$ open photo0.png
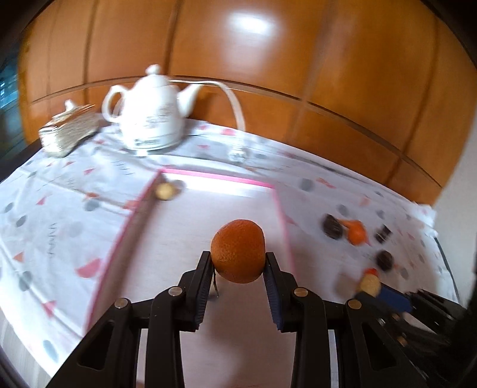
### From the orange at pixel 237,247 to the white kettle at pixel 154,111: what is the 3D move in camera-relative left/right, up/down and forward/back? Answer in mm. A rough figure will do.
Left 161 millimeters, up 211 millimeters, forward 199 millimeters.

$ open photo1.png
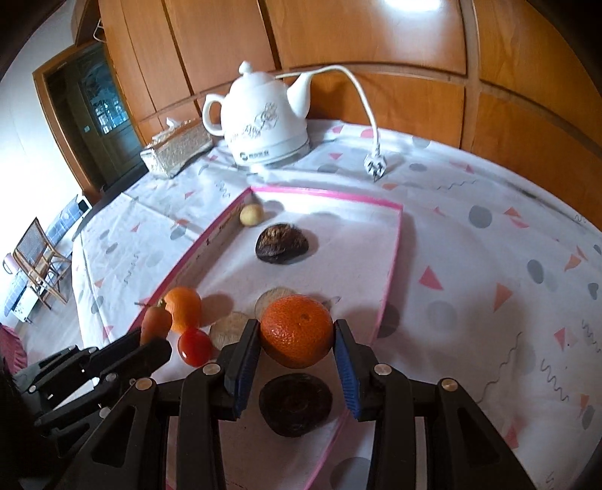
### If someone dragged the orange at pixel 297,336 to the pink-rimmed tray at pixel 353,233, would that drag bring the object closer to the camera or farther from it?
Farther.

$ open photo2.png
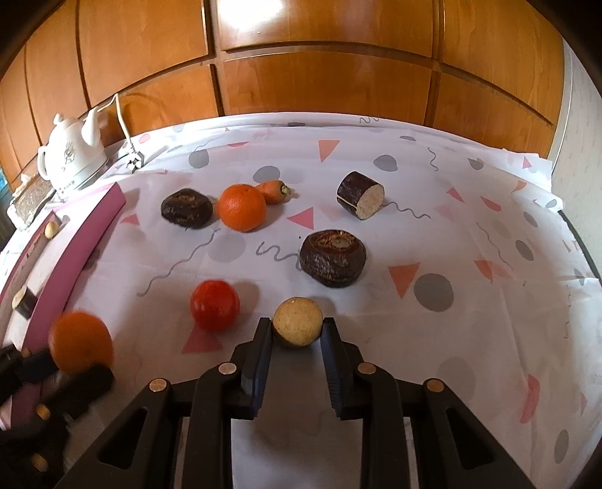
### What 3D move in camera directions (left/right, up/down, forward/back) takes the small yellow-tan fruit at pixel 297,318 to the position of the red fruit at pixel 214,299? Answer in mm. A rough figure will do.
Left 45 millimeters, up 7 millimeters, forward 10 millimeters.

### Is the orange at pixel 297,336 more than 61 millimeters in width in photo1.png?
No.

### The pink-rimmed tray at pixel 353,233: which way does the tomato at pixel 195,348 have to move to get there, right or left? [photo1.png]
Right.

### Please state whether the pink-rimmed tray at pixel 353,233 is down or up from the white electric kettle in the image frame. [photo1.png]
Down.

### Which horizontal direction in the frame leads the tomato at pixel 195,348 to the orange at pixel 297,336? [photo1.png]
Right.

